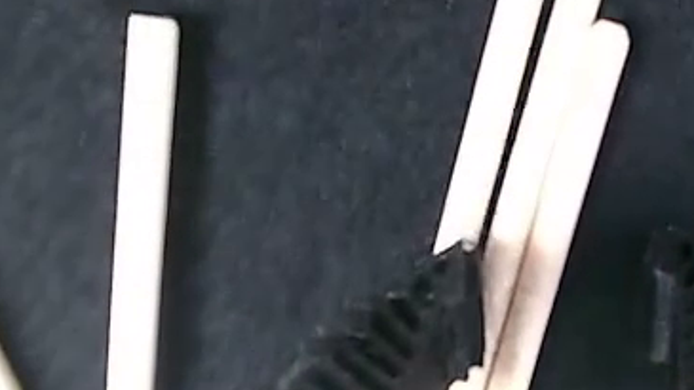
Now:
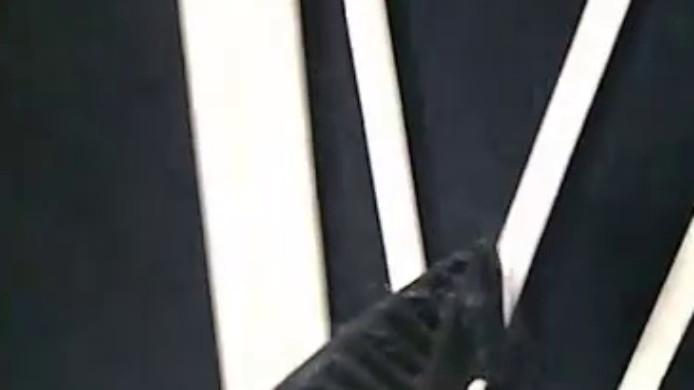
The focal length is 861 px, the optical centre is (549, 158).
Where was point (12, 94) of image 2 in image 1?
out of view
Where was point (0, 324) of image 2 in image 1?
out of view
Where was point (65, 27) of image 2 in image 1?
out of view
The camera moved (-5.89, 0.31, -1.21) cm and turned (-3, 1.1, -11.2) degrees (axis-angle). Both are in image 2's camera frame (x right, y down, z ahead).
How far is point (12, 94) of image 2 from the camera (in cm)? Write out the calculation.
Same point in image 1: out of view, so can't triangulate
Estimated depth ~ 13.4 cm
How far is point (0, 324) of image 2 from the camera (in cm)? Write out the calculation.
Same point in image 1: out of view, so can't triangulate
Estimated depth ~ 14.4 cm
